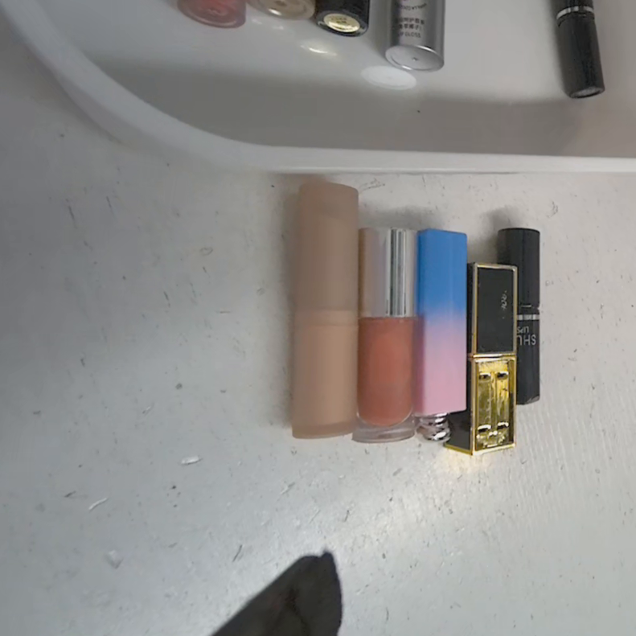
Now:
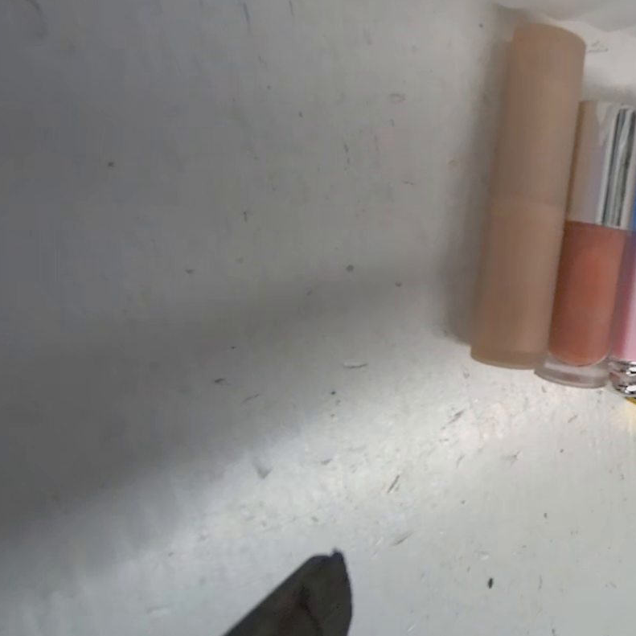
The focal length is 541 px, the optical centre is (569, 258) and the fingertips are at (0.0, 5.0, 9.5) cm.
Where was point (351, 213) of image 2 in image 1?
[175, 343]
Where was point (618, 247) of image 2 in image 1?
[406, 330]
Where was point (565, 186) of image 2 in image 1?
[355, 293]
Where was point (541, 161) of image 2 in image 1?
[331, 279]
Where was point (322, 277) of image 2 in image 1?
[155, 397]
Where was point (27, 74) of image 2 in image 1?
out of view
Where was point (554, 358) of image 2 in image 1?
[365, 423]
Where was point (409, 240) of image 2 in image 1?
[228, 355]
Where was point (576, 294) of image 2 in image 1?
[376, 372]
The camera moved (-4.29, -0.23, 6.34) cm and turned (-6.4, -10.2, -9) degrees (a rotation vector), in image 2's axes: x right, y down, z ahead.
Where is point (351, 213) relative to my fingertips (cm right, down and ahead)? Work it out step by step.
In image 1: (175, 343)
Lens distortion: small, but non-square pixels can throw off triangulation
Estimated depth ≈ 13.7 cm
Right of the camera = (x - centre x) × depth / focal length = (351 - 569) × 13.7 / 541 = -5.5 cm
Down from the camera = (y - centre y) × depth / focal length = (213 - 258) × 13.7 / 541 = -1.1 cm
From the fingertips = (right, down, depth) - fingertips = (-5.5, -1.1, 13.7) - (0.0, 5.0, 9.5) = (-5.5, -6.1, 4.2) cm
Between the fingers? no
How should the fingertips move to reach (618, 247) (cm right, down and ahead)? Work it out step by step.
In image 1: (406, 330)
Lens distortion: small
Without the rotation = (406, 330) rotated by (6.4, 10.2, 9) degrees = (503, 250)
Parallax in x = 503 - 618 = -115 px
Pixels from centre = 503 - 569 = -66 px
Depth = (focal length × move right - pixels from centre × move ahead) / parallax = (541 × (-4.29) - (-66) × 6.34) / (-115) = (-2320.89 - (-418.44)) / (-115) = -1902.45 / (-115) = 16.5 cm
Right of the camera = (x - centre x) × depth / focal length = (618 - 569) × 16.5 / 541 = 1.5 cm
Down from the camera = (y - centre y) × depth / focal length = (247 - 258) × 16.5 / 541 = -0.3 cm
From the fingertips = (right, down, depth) - fingertips = (1.5, -0.3, 16.5) - (0.0, 5.0, 9.5) = (1.5, -5.3, 7.0) cm
Between the fingers? no
